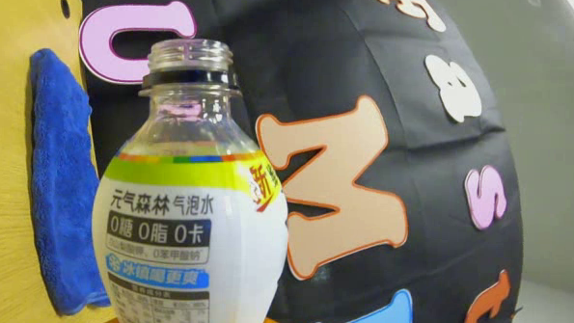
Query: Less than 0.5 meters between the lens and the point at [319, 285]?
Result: no
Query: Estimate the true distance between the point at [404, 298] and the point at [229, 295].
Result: roughly 89.3 centimeters
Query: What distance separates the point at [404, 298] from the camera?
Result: roughly 78.2 centimeters
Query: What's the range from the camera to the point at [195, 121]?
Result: roughly 8.6 centimeters
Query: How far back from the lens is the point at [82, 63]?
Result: roughly 61.4 centimeters
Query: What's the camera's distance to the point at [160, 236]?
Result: roughly 6.6 centimeters
